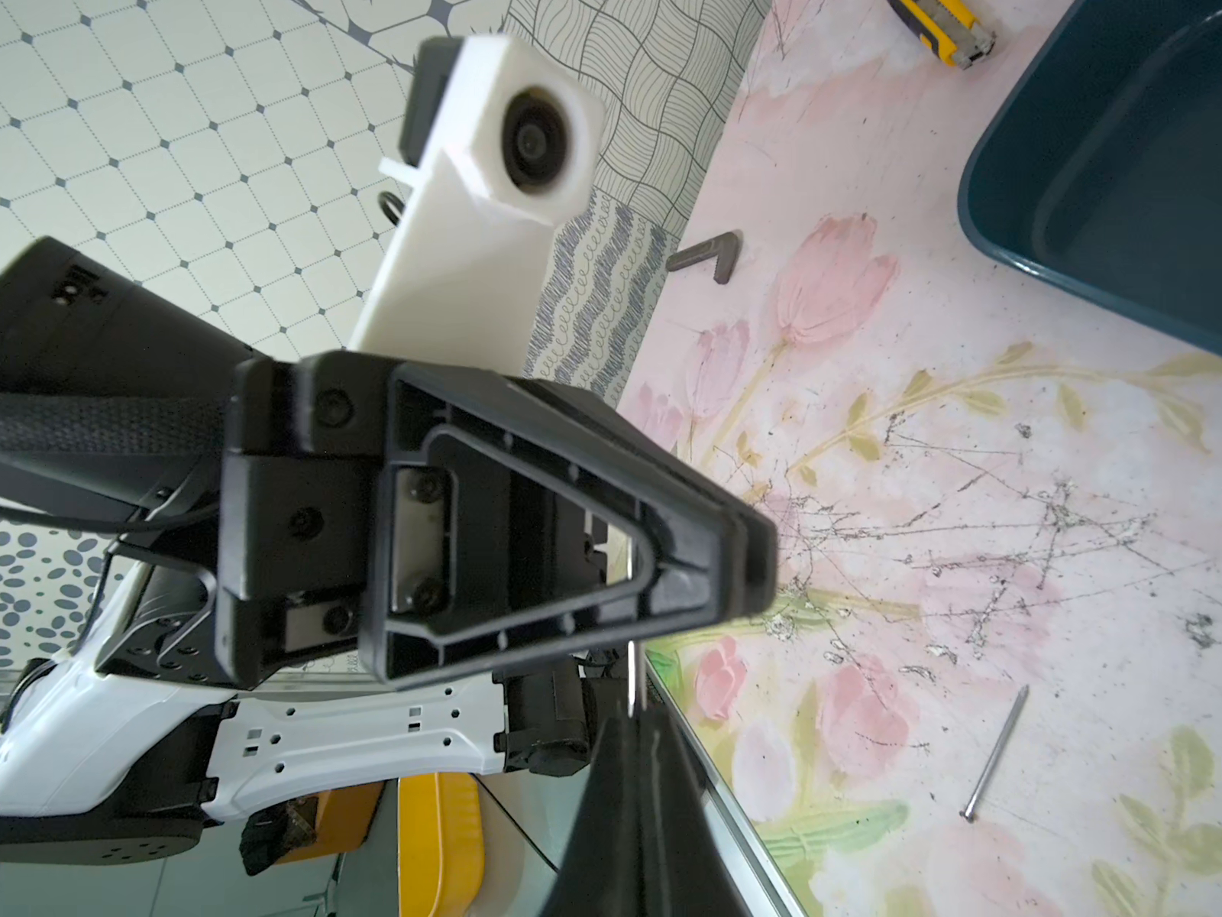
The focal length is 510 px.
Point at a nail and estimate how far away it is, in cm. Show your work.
Location: (968, 813)
Edge pixels: (965, 819), (1028, 688)
Size in the image = sqrt((1028 - 965)^2 + (819 - 688)^2) = 145 px
Actual size ≈ 7.6 cm
Distance from the camera = focal length * actual size / size in the image = 510 * 7.6 / 145 = 26.7 cm
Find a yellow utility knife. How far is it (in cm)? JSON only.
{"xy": [957, 36], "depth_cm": 35.9}
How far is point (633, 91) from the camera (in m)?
0.590
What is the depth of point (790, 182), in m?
0.490
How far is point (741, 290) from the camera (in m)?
0.515
